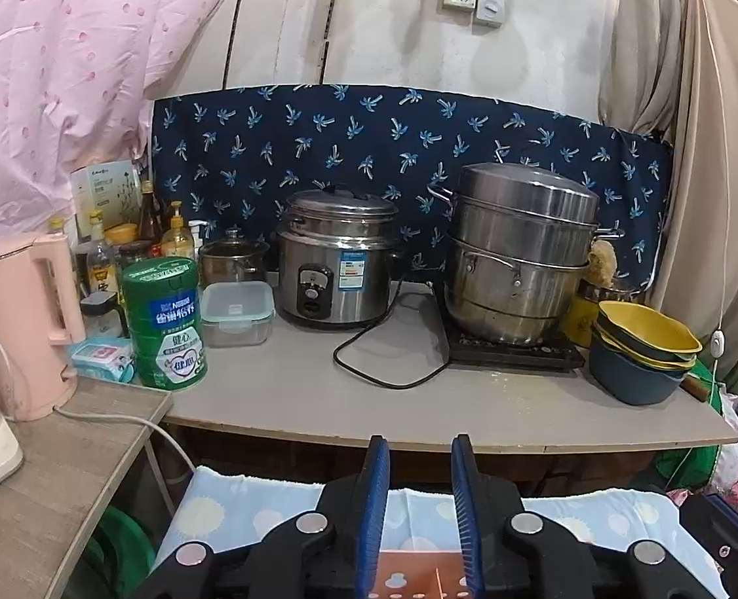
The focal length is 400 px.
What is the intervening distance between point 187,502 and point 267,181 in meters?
0.82

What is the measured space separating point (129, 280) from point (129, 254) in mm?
338

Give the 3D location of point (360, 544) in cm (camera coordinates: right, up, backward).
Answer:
(-0.3, -5.0, -7.2)

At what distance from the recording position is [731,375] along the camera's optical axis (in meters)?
0.92

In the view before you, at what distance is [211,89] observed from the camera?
99.7 centimetres

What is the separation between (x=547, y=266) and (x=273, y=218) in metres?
0.71

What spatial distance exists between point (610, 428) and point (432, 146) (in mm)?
746

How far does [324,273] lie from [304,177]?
365 mm

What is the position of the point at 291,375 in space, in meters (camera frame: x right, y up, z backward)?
(-0.132, -0.125, -0.660)

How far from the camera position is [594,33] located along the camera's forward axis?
2.910ft

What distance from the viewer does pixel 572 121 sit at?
0.89 meters

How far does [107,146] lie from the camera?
0.81m

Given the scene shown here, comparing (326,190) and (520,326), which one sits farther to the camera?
(326,190)

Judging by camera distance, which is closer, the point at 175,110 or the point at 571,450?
the point at 571,450

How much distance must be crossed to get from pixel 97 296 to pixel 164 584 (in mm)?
819

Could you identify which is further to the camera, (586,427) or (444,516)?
(586,427)

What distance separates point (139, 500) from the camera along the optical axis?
0.56 meters

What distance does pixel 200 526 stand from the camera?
369 millimetres

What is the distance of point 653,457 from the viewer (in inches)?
28.14

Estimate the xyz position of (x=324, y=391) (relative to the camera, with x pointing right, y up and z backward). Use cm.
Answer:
(-7.1, -14.4, -62.3)

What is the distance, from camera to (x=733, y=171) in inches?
28.05

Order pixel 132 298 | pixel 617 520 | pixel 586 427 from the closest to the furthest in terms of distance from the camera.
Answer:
pixel 617 520
pixel 132 298
pixel 586 427

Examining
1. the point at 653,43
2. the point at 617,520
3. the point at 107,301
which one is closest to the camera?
the point at 617,520
